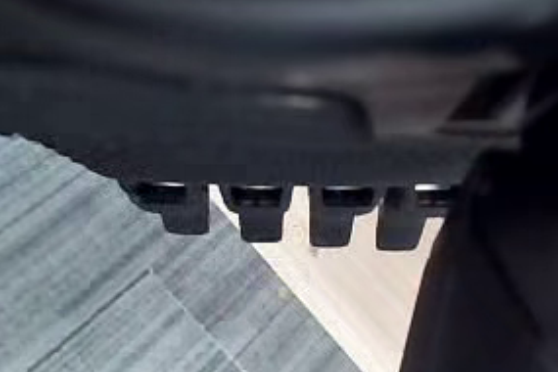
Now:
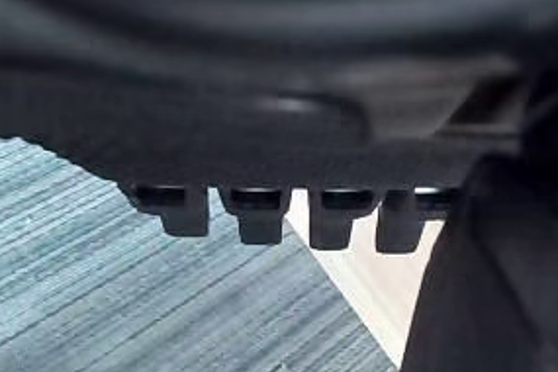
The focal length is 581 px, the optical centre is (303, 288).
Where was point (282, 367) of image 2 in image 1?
[150, 272]
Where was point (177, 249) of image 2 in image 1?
[12, 152]
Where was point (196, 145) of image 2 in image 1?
on the gripper
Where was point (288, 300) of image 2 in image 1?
hidden
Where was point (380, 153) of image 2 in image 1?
on the gripper
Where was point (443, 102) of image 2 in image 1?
on the gripper
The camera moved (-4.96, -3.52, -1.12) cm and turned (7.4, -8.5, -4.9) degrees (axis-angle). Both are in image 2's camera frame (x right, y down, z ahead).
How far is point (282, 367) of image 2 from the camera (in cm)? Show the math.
Same point in image 1: (150, 272)
Lens distortion: small
Without the rotation = (150, 272) rotated by (-7.4, 8.5, 4.9) degrees = (238, 338)
Parallax in x = 238 - 282 = -44 px
Pixels from centre = 238 - 303 = -65 px
Depth = (focal length × move right - pixels from centre × move ahead) / parallax = (581 × (-4.96) - (-65) × (-1.12)) / (-44) = (-2881.76 - 72.8) / (-44) = -2954.56 / (-44) = 67.1 cm
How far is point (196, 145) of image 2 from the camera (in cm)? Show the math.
Same point in image 1: it moves with the camera, so can't triangulate
Depth ≈ 6.3 cm
